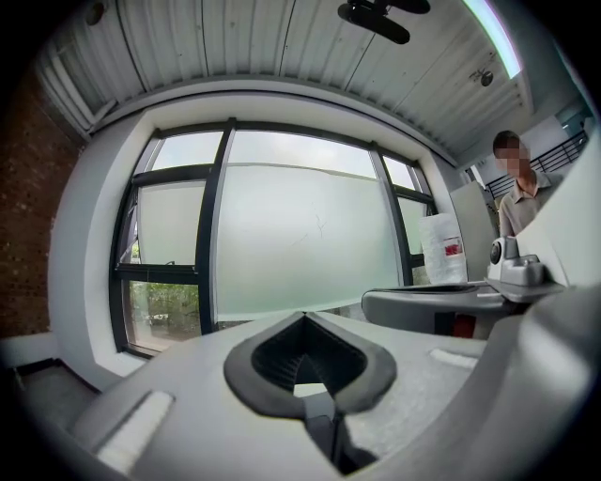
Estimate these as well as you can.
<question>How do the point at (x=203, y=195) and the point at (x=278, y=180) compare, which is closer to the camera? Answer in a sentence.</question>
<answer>That would be the point at (x=203, y=195).</answer>
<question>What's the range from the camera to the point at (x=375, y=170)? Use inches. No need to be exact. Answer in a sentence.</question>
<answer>It's about 54 in away.</answer>
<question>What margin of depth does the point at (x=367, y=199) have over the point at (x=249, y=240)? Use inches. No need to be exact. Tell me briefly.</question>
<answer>12 in farther.</answer>
